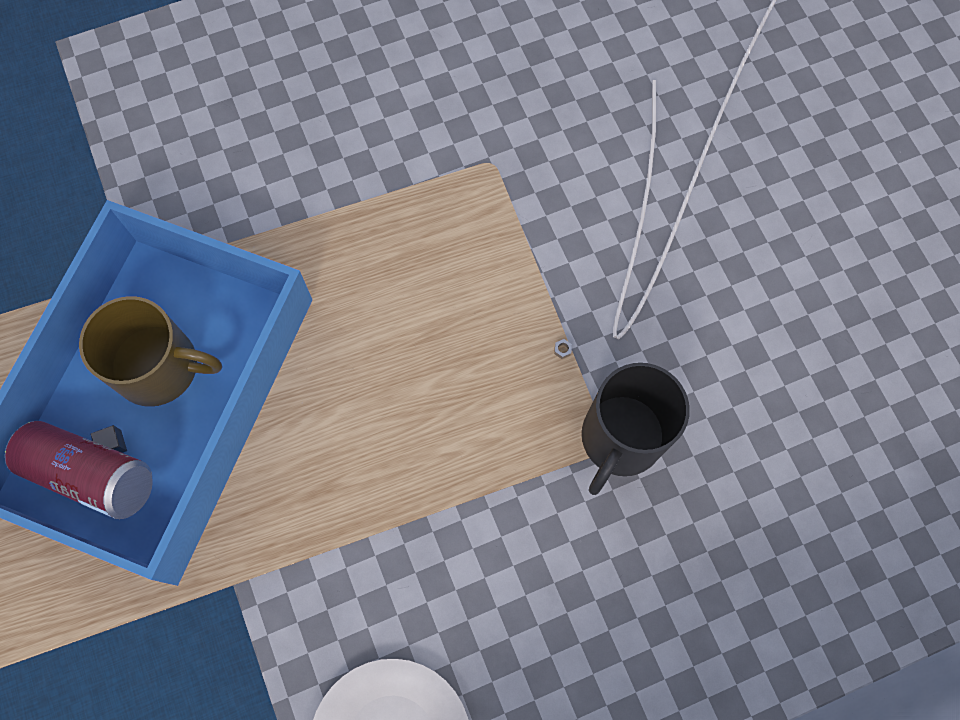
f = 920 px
**Distance of the mug near (634, 420) from the lens?**
89.1 cm.

**Distance of point (49, 292) from the lens?**
169.1 cm.

**Distance of point (112, 505) from the lens?**
78.1 cm.

**Distance of the can near (79, 469) from the lens?**
79.1 cm.

**Distance of the cube near (110, 438) from the lens?**
85.8 cm.

**Distance of point (426, 212) from the lens?**
95.9 cm.

**Give the depth of point (178, 518) relative to the camera.**
78.7 cm.

**Point (445, 46) — depth?**
102.3 cm.

